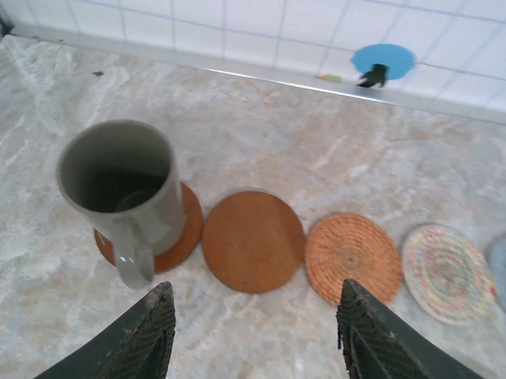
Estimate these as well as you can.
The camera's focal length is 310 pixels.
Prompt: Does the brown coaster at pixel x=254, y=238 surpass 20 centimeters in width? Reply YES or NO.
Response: NO

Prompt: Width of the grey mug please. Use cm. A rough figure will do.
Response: 7 centimeters

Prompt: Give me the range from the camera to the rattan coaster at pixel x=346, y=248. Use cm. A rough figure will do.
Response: 34 centimeters

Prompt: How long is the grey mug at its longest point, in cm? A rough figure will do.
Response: 13 centimeters

